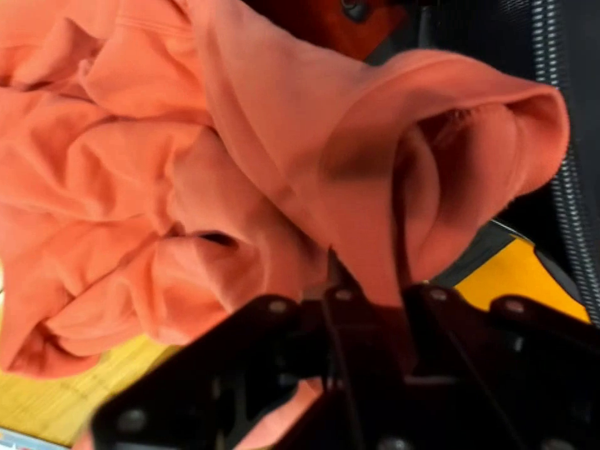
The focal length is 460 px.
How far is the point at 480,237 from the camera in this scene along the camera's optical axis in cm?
126.5

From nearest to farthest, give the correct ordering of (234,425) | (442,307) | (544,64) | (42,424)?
(234,425) → (442,307) → (544,64) → (42,424)

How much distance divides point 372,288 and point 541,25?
19.2 centimetres

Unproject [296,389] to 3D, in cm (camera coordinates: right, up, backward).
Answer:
(-0.1, -4.5, -12.5)

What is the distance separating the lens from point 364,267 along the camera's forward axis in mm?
141

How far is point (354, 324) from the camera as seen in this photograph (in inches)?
4.25

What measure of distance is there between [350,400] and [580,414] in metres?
0.062

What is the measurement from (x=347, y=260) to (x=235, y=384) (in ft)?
0.192

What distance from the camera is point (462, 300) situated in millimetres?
128

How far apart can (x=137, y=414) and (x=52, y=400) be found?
1.777ft

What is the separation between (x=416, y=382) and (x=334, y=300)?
3.5 centimetres

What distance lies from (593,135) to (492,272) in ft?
2.194

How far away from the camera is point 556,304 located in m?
1.289

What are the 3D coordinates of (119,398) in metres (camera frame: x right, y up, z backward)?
(-0.035, -0.034, -0.088)

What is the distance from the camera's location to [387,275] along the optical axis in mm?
136

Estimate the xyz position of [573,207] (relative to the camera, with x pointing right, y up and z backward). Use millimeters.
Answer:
(160, 10, -277)

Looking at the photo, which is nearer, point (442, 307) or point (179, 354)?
point (179, 354)

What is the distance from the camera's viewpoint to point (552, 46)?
24.4 centimetres

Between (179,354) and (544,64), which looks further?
(544,64)

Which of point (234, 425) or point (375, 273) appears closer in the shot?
point (234, 425)

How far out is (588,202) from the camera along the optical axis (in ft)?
0.918

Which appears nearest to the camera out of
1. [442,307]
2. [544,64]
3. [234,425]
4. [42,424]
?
[234,425]

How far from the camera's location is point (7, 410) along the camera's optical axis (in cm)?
53.4
